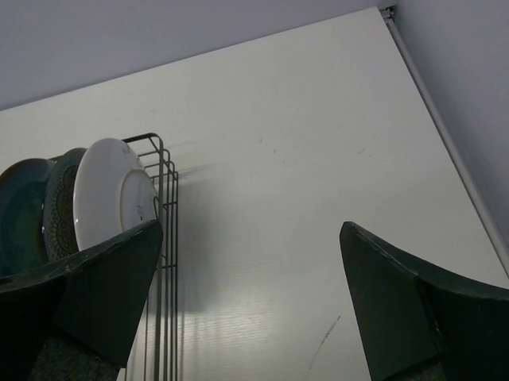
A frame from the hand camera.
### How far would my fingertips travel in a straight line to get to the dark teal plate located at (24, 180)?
Around 391 mm, I'd say.

